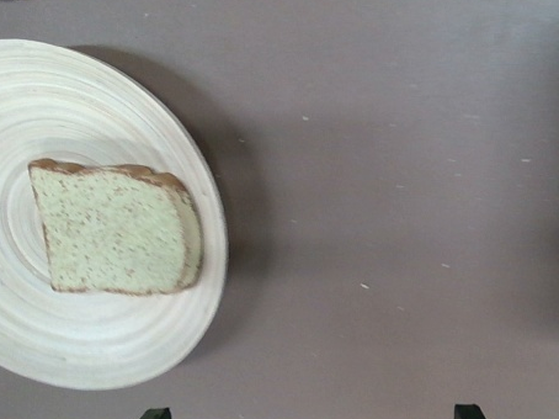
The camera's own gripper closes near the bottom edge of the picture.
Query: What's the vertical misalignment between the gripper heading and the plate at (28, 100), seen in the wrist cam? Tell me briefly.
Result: A correction of 14.6 cm up.
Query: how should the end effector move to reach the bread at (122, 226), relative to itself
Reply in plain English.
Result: Estimate: 17.1 cm to the left, 4.5 cm up and 23.8 cm forward.
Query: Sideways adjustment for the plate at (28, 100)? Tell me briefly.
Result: About 23.9 cm to the left.
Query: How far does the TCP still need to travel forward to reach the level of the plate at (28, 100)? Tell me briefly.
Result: 23.2 cm from the fingertips.
